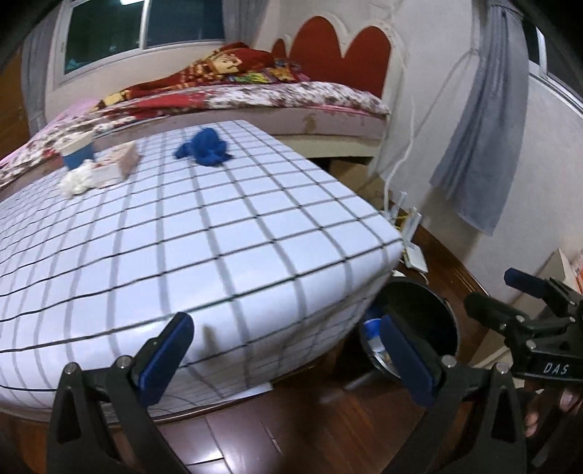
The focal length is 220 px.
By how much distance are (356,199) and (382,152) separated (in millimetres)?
945

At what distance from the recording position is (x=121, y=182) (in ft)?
0.832

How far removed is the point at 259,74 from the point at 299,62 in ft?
1.238

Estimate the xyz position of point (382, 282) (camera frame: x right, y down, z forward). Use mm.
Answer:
(107, 36, 226)

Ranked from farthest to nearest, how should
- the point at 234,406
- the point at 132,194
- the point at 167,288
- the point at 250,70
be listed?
the point at 250,70 → the point at 234,406 → the point at 132,194 → the point at 167,288

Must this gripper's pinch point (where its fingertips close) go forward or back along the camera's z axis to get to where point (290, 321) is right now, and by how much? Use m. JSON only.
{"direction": "forward", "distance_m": 0.029}

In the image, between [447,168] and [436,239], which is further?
[436,239]

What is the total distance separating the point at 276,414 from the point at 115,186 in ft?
1.797

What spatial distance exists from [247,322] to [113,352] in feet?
0.323

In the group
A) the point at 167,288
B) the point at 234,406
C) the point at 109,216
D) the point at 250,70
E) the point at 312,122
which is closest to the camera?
the point at 167,288

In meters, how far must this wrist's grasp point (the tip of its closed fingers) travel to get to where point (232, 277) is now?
0.044

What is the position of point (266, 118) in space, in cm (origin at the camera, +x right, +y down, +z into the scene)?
(-5.7, -41.1, 61.8)

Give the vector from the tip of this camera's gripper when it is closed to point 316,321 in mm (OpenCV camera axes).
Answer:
(29, 30, 61)

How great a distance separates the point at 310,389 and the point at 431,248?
2.604 ft

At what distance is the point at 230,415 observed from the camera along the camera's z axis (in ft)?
1.296

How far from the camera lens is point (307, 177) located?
27.2 cm

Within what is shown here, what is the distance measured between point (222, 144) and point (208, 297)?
0.772 ft

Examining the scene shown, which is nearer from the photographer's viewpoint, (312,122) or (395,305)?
(395,305)

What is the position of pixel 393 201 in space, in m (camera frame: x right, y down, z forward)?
(0.553, -0.239, 1.019)

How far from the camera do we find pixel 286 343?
0.664 feet

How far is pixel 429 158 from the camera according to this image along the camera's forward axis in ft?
2.488

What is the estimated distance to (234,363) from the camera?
0.164 m

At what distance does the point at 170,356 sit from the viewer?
0.078m

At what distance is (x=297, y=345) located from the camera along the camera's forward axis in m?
0.235

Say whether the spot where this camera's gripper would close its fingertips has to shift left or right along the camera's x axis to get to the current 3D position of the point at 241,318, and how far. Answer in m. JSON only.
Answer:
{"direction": "left", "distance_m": 0.028}

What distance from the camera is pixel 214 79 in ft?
3.499

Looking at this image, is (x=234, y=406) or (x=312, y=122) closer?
(x=234, y=406)
